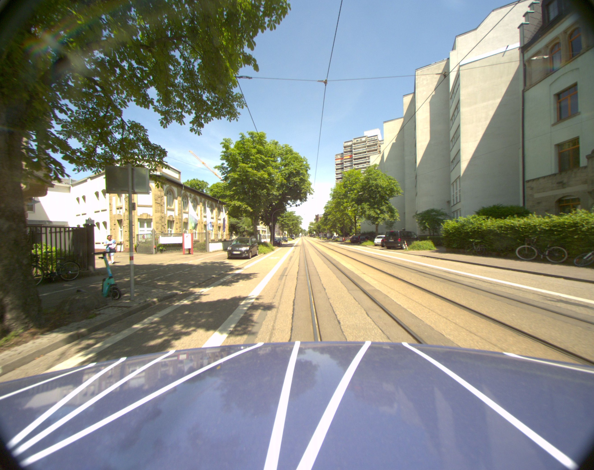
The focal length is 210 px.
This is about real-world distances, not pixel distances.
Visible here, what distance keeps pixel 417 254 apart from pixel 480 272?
25.6ft

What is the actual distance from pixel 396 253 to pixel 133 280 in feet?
57.3

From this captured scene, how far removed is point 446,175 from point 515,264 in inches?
956

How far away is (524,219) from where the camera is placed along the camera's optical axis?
10.5 meters

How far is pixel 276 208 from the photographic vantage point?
32788mm

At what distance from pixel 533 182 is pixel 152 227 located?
108 feet

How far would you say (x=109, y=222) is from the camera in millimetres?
22509

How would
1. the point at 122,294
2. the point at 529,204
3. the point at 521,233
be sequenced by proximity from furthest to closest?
1. the point at 529,204
2. the point at 521,233
3. the point at 122,294

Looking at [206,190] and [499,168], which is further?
[206,190]

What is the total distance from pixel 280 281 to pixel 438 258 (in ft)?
36.2

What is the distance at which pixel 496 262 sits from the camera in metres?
10.4

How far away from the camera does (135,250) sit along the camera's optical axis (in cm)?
2043

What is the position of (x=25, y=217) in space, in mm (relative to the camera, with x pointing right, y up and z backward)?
(-15447, 1098, -11826)

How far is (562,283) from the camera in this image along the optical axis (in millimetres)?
6526

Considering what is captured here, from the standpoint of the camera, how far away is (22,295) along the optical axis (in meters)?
3.38

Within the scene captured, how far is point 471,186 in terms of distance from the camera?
22.3 metres

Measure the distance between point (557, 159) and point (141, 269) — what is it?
89.0 ft

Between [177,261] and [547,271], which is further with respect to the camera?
[177,261]

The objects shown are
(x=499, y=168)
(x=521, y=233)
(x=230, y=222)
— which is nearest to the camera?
(x=521, y=233)

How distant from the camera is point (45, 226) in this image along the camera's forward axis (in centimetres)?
2610

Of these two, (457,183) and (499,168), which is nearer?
(499,168)

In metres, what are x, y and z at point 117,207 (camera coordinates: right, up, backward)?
(-18.69, 3.09, -21.54)

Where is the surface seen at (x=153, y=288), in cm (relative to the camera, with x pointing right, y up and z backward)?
(-505, -178, -729)
